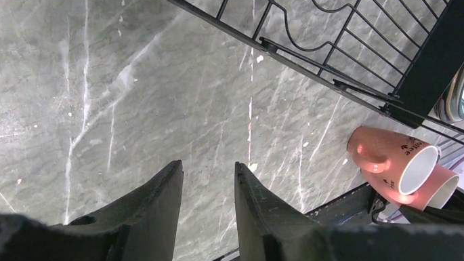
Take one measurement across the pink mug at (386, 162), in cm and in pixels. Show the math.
Actual size ≈ 6.2 cm
Opposite edges: (378, 180), (401, 134)
Size in the image = √((401 - 378)² + (180 - 134)²) = 51 px
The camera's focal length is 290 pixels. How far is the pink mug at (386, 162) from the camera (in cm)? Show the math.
Distance from the camera = focal length · actual size / size in the image = 290 · 6.2 / 51 = 35.3 cm
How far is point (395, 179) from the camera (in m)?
0.341
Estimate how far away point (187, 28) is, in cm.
22.1
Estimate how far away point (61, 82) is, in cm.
19.5
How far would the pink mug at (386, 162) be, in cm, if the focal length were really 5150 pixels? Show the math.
Distance from the camera = focal length · actual size / size in the image = 5150 · 6.2 / 51 = 626.1 cm
